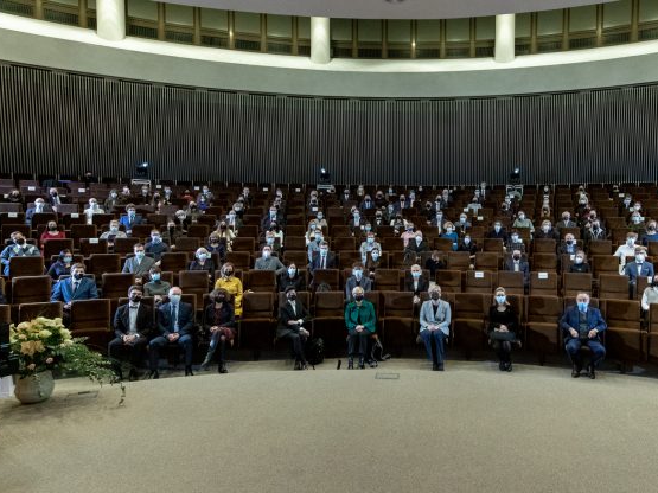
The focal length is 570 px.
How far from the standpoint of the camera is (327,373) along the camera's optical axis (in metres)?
5.75

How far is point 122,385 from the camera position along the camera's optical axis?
5.00m

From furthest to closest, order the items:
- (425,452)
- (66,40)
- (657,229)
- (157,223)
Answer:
(66,40) → (157,223) → (657,229) → (425,452)

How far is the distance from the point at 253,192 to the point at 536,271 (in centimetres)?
807

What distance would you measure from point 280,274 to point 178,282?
1.27 metres

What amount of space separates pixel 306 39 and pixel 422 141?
4.25 metres

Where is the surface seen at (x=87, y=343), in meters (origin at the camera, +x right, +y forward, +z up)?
(-2.45, 6.31, -0.99)

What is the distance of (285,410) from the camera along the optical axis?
452cm

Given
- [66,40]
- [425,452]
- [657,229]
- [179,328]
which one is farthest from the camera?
[66,40]

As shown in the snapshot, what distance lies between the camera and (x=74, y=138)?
15.0 metres

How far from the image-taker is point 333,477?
3.25 m

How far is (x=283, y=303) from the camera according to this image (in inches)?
254

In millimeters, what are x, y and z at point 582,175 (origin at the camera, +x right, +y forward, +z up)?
(6881, 14813, 1920)

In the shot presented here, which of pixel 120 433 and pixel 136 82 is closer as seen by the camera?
pixel 120 433

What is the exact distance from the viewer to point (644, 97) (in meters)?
13.6

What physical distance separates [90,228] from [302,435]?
263 inches

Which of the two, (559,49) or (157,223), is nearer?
(157,223)

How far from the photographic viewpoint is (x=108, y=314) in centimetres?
648

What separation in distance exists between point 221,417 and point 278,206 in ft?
25.1

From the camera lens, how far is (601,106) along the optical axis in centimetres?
1427

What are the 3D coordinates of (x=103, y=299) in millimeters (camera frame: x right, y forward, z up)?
(-2401, 6624, -572)

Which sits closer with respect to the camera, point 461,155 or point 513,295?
point 513,295

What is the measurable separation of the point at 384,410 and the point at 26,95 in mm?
13300
